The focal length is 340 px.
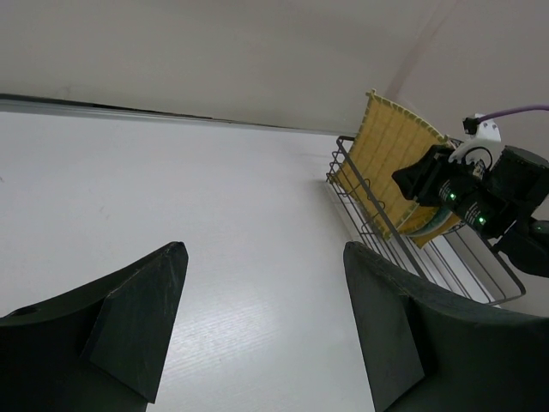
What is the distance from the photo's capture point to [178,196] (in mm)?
566

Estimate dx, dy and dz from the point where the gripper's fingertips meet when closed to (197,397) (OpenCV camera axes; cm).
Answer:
(-8.5, 19.8, 23.3)

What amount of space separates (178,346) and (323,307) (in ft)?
0.771

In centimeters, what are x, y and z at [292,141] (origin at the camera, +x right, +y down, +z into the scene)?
(3.7, -17.3, 83.3)

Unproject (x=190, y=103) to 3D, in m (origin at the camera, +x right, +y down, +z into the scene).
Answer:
(-0.189, -0.233, 0.727)

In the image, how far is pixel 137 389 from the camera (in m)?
0.099

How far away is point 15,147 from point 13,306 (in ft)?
0.861

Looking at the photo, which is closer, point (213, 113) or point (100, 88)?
point (100, 88)

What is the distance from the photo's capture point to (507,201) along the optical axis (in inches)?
16.89

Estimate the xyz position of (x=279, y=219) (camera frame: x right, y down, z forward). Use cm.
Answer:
(0.4, 1.6, 63.1)

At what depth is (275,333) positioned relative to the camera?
18.74 inches

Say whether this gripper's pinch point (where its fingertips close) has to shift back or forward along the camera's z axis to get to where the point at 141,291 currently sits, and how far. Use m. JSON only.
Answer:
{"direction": "back", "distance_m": 0.048}

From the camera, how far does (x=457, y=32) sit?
806 millimetres

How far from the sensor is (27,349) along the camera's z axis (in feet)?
0.183

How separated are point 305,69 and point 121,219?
54.4 cm

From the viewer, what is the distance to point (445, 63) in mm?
843

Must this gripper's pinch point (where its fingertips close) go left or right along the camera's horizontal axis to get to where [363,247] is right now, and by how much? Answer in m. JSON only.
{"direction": "right", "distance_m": 0.040}

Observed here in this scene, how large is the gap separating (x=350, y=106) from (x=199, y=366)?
0.793 m

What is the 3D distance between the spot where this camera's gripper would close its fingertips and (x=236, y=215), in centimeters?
44.8

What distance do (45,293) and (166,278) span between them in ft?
1.172

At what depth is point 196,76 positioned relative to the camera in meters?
0.685

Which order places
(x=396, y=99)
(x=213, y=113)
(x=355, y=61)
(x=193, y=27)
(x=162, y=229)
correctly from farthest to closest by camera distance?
(x=396, y=99) > (x=355, y=61) > (x=213, y=113) > (x=193, y=27) > (x=162, y=229)

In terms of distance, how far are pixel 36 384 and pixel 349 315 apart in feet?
1.756

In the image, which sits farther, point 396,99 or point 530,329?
point 396,99

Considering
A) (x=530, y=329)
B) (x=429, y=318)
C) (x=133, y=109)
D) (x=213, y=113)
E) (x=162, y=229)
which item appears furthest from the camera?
(x=213, y=113)

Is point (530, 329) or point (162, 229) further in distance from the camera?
point (162, 229)

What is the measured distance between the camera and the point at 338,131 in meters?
1.018
